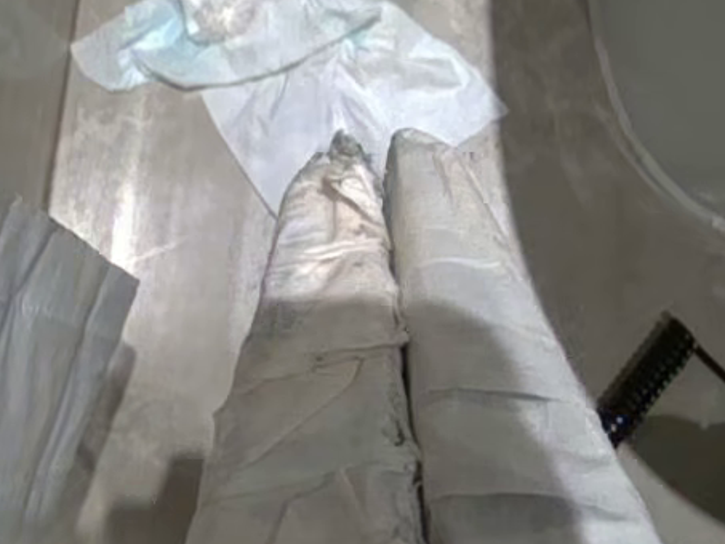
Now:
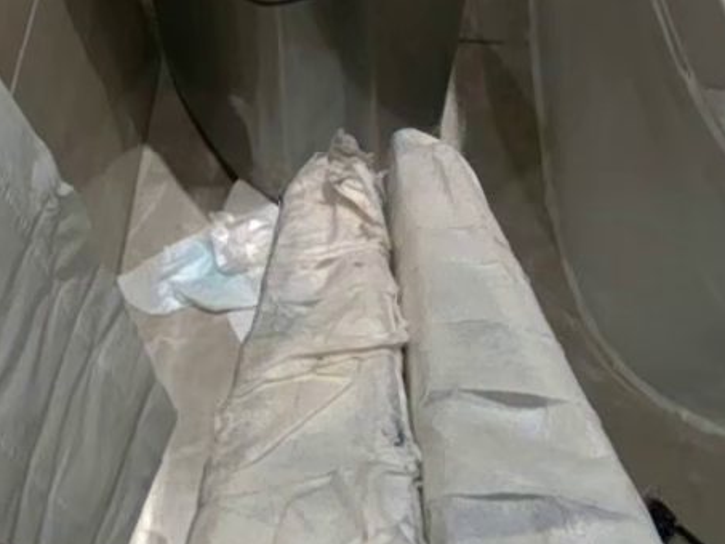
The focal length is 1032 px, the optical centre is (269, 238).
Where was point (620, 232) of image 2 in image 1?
[673, 16]
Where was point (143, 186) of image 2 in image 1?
out of view
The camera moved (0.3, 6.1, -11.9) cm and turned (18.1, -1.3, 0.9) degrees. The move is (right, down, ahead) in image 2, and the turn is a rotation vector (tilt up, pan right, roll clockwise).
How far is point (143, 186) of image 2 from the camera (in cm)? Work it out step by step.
Match in image 1: out of view, so can't triangulate
Depth ≈ 85.0 cm
